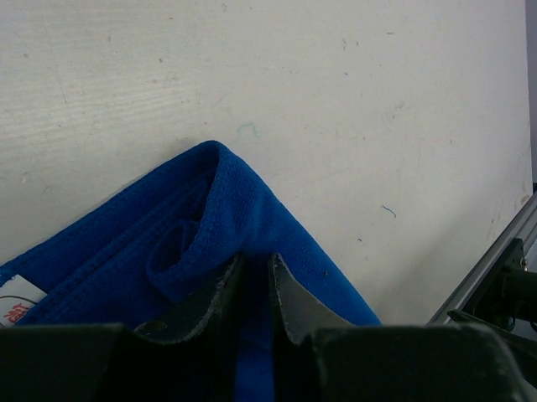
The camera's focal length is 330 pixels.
- Quick check: is the gripper on the right side of the blue cloth at (126,263)? Answer yes or no.
- yes
- camera frame: the location of the blue cloth at (126,263) relative to the small white label at (19,295), as left/right, up/down, forward/back distances? (Unit: centimetres)
- 3.0 centimetres to the right; 0.8 centimetres up; 1.8 centimetres forward
